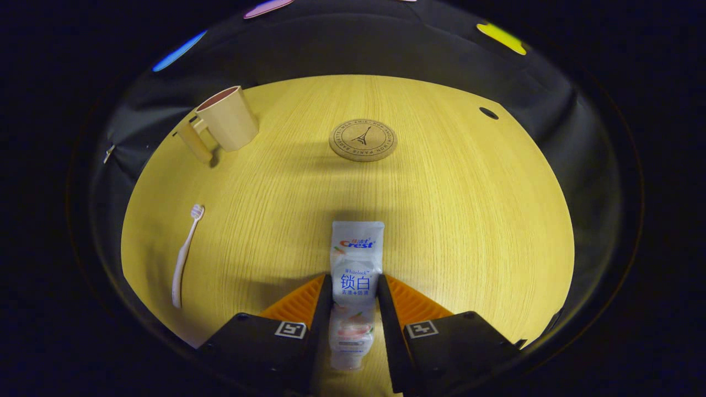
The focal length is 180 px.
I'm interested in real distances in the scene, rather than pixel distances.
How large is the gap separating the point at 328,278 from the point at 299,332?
0.243 ft

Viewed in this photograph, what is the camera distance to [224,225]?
16.5cm

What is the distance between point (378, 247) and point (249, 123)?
260mm

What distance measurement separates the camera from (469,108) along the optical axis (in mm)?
290

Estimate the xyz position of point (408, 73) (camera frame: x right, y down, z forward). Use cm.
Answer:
(14.4, -38.9, 32.8)

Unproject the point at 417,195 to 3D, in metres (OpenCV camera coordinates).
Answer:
(0.068, -0.010, 0.181)

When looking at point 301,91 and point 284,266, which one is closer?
point 284,266

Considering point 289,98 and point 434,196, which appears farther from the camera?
point 289,98

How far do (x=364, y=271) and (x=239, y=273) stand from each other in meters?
0.128

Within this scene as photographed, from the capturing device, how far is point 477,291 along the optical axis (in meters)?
0.127

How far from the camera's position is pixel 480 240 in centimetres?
15.4

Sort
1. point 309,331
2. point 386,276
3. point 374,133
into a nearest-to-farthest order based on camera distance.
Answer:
point 309,331
point 386,276
point 374,133

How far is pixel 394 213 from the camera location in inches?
6.74

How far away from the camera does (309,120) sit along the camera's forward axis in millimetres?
245

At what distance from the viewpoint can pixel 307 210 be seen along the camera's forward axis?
0.570 ft

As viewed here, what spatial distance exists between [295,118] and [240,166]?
0.127 m

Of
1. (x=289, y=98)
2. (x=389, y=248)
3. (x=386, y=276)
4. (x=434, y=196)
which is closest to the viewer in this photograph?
(x=386, y=276)

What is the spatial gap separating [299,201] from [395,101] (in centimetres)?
27.3

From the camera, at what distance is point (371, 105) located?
0.266 m

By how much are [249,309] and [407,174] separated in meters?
0.239

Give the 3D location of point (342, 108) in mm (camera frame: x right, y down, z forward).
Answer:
(-19, -180, 260)

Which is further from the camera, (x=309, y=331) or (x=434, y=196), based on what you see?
(x=434, y=196)

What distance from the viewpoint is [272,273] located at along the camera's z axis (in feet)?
0.471
